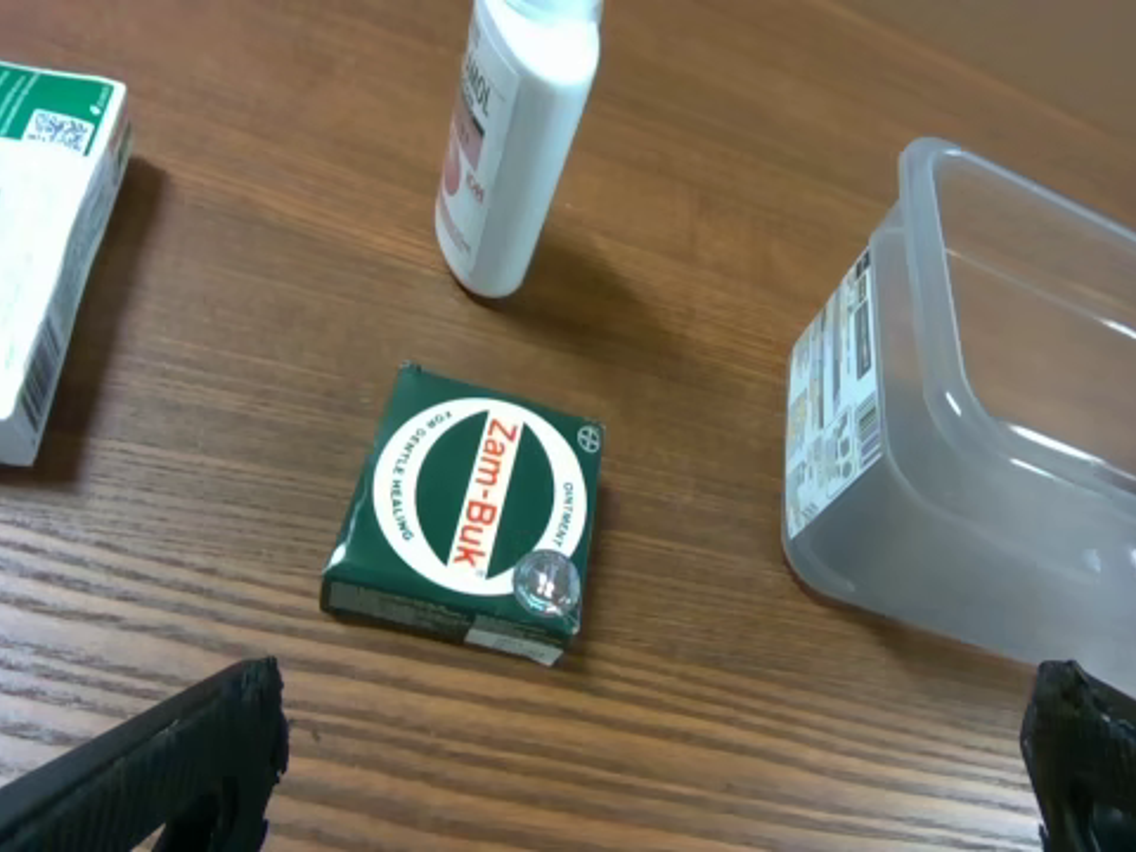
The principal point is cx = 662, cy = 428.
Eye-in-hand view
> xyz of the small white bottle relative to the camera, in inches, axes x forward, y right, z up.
(8.1, -1.6, 3.4)
